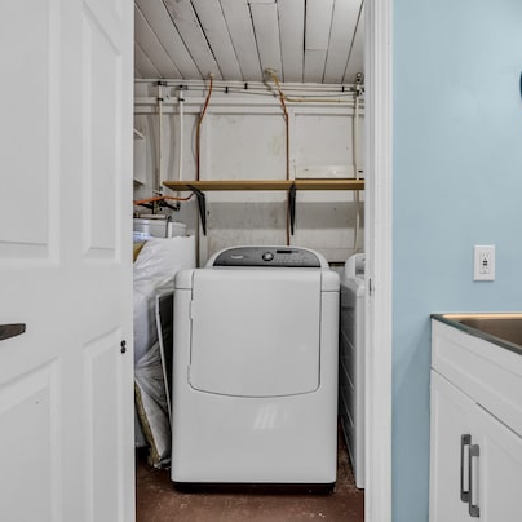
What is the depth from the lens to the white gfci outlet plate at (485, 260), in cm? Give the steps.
Opposite edges: (484, 245), (484, 281)
Physical size across the view ≈ 11.1 cm
Size in the image = 281 − 245 = 36 px
Focal length ≈ 430 px
Distance = focal length × physical size / size in the image = 430 × 11.1 / 36 = 132.6 cm
